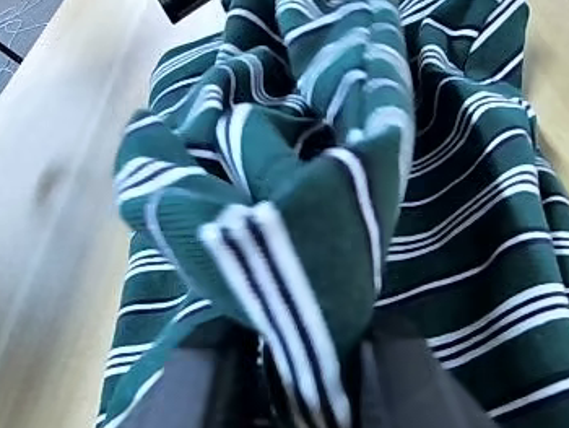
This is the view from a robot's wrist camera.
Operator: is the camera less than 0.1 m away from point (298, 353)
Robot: Yes.
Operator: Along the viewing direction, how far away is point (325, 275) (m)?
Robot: 0.07 m.
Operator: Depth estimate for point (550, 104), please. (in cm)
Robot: 20 cm.
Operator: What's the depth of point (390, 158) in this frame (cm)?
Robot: 8 cm.
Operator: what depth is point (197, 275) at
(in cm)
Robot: 7 cm.
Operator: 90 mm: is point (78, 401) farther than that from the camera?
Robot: Yes.
